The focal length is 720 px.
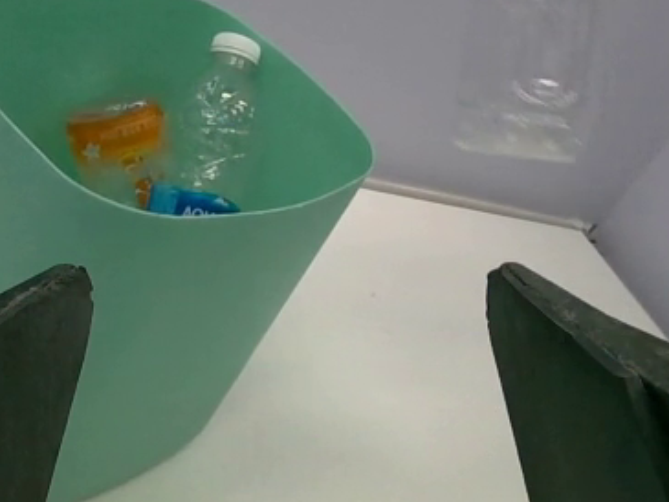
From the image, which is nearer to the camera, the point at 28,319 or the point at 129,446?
the point at 28,319

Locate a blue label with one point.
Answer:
(198, 202)

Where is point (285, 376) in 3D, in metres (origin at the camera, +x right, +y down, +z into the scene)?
(-0.042, 0.105, 0.615)

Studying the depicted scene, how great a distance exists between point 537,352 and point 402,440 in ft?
1.695

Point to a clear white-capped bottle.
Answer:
[217,112]

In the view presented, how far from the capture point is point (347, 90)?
83.9 cm

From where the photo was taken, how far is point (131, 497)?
47.5cm

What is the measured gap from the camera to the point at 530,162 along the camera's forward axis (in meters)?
1.011

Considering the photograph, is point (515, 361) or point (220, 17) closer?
point (515, 361)

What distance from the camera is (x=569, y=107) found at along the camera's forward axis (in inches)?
12.04

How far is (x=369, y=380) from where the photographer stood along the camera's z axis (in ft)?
2.150

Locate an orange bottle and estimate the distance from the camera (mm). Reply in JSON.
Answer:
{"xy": [114, 134], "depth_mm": 441}

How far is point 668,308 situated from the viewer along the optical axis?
1.035m

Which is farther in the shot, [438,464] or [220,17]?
[438,464]

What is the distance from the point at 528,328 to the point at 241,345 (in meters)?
0.321

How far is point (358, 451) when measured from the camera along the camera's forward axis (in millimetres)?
588

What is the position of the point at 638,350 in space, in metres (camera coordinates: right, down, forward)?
(0.040, 0.013, 0.096)

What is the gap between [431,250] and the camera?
2.856ft

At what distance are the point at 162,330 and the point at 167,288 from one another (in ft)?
0.115

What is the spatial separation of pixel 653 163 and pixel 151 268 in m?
0.965
